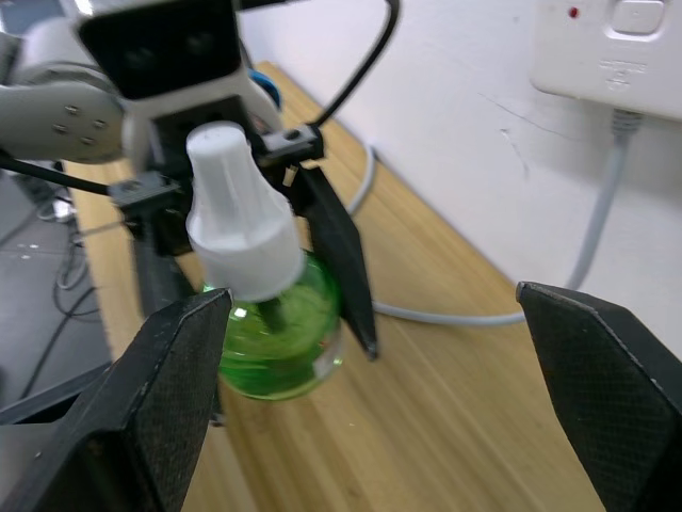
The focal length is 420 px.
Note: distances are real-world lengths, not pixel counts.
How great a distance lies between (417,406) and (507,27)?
255mm

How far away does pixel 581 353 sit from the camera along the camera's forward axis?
78 millimetres

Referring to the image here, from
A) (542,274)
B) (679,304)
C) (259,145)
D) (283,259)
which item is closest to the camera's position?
(283,259)

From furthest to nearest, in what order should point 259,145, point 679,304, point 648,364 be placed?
1. point 679,304
2. point 259,145
3. point 648,364

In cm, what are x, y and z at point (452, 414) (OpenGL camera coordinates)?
(7.6, -10.7, -28.2)

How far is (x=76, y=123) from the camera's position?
192 mm

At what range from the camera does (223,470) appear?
0.897 ft

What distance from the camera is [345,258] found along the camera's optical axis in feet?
0.47

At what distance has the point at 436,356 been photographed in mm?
309

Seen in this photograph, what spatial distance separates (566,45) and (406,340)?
214 millimetres

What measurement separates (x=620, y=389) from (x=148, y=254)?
138 millimetres

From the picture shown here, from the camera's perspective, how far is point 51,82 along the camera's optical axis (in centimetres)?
18.1

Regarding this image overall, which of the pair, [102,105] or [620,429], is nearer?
[620,429]

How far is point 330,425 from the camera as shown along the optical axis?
285 millimetres

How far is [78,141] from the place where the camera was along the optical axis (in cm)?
19.9

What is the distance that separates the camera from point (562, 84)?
0.21m

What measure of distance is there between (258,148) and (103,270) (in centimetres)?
31.1

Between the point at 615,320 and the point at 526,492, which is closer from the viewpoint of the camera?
the point at 615,320

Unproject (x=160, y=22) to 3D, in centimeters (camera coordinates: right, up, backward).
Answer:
(-5.0, 6.5, -11.5)

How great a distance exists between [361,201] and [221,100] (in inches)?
10.80

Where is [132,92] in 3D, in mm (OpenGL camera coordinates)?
(-67, 53, -132)

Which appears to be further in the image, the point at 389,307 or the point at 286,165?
the point at 389,307

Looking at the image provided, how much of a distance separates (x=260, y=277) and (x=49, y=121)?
15.3cm
